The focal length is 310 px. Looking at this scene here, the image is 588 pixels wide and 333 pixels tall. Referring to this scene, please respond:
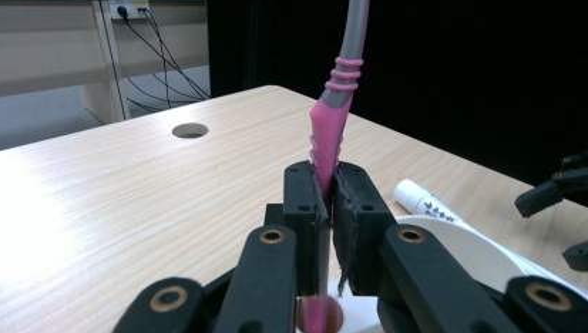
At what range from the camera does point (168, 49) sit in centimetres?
162.9

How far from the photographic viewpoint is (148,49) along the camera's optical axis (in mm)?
1555

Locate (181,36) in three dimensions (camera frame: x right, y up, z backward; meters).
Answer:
(-0.604, 0.700, -1.645)

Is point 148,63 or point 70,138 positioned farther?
point 148,63

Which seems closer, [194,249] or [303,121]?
[194,249]

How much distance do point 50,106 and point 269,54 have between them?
1588mm

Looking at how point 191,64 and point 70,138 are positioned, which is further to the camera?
point 191,64

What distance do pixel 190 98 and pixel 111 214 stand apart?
1.907 m

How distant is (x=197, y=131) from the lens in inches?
17.34

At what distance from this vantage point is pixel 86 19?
1318 mm

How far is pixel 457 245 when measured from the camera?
0.170 m

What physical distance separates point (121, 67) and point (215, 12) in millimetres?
568

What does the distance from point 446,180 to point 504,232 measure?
9.3 cm

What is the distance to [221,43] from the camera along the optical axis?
139.2 centimetres

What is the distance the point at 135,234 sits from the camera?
0.877ft

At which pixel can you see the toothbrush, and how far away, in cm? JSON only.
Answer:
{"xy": [331, 137], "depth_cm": 9.5}

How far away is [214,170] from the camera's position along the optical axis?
1.186 ft

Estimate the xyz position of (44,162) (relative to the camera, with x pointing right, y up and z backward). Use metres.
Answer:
(-0.276, 0.004, -0.341)
